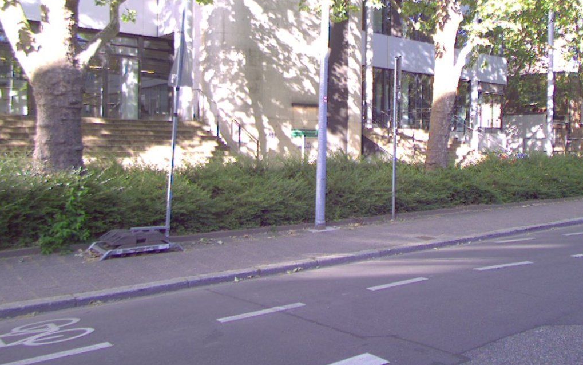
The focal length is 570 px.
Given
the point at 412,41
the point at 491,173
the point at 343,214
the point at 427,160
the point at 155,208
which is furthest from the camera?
the point at 412,41

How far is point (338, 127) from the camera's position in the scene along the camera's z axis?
21.2m

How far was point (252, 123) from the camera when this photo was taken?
1899 centimetres

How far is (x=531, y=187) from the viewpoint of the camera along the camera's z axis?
14.9m

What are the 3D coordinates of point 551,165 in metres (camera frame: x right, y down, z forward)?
(8.02, -0.50, 17.06)

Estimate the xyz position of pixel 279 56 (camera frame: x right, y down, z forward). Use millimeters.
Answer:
(-408, -4184, 19485)

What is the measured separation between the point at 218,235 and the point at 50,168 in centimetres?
264

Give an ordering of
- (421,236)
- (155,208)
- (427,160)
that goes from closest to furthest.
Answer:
(155,208) < (421,236) < (427,160)

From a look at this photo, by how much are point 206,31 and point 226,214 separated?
35.6 ft

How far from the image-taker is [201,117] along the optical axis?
63.0ft

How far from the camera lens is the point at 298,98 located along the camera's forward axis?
65.8 ft

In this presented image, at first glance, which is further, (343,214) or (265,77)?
(265,77)

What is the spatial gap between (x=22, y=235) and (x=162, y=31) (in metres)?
15.2

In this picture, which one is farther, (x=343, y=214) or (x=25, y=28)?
(x=343, y=214)

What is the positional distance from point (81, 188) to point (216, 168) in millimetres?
3175

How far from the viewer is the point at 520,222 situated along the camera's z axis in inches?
445

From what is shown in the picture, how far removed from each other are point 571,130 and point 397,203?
40.7 metres

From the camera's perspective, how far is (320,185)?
1023 centimetres

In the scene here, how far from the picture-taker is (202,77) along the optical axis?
19.1m

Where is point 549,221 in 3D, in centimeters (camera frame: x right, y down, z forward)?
(538, 78, 1161)

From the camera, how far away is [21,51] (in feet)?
27.7

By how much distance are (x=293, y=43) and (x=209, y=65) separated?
3.04 metres
